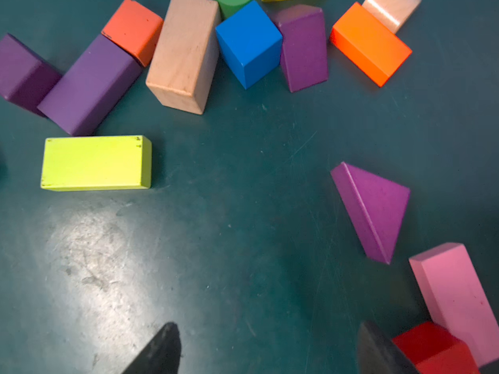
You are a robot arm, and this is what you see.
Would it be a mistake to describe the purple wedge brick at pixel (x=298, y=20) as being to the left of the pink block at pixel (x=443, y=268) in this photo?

no

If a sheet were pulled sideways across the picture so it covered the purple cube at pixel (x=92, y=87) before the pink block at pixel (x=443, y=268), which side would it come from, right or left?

left

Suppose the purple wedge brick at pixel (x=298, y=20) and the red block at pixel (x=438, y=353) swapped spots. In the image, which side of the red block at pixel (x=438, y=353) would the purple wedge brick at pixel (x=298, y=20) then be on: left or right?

right

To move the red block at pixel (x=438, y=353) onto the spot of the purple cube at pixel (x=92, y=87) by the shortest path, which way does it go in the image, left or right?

left

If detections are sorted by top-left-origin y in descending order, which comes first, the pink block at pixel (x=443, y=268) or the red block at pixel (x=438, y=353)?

the red block

